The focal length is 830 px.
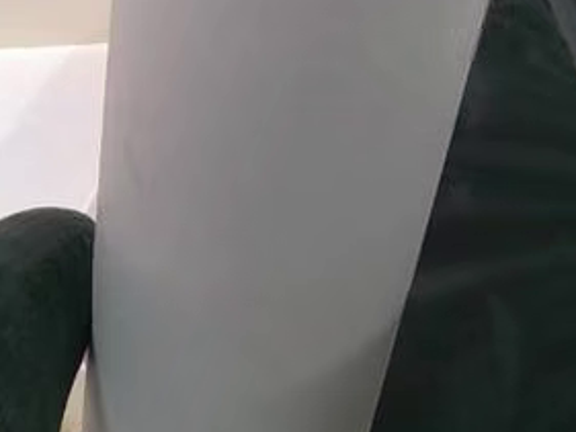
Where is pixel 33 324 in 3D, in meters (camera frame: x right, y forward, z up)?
(-0.024, 0.080, -0.010)

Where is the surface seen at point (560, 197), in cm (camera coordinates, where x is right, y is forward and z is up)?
(10.1, 30.8, 0.7)

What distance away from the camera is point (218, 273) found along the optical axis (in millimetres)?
75

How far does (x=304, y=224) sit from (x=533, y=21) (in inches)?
16.98

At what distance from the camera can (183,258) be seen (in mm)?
75

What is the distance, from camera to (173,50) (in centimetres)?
6.8

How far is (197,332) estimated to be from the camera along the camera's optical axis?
7.8 centimetres

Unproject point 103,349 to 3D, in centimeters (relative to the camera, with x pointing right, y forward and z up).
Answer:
(-1.9, 8.7, -1.4)

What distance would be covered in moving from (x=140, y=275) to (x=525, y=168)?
26.7 cm

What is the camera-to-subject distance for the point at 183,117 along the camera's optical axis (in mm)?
69

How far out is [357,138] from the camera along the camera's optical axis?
2.73 inches

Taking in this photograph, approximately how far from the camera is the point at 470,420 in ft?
0.69

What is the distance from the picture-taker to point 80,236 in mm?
94

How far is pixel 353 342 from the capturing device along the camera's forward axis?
0.08 metres
